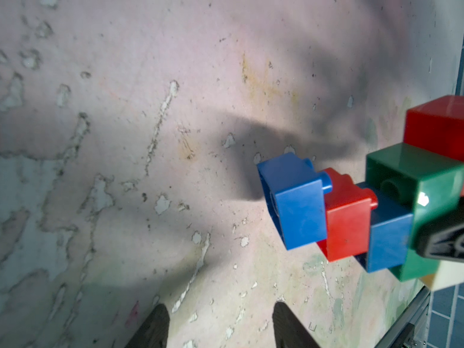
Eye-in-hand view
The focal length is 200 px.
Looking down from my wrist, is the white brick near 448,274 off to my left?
no
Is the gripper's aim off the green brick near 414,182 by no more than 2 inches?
no
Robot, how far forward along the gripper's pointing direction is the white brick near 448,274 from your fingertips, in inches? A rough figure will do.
approximately 1 inch
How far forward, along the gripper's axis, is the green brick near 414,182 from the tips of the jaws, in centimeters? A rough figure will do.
approximately 2 centimeters
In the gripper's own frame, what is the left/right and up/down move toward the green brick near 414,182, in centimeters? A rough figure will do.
right 9 centimeters / up 5 centimeters
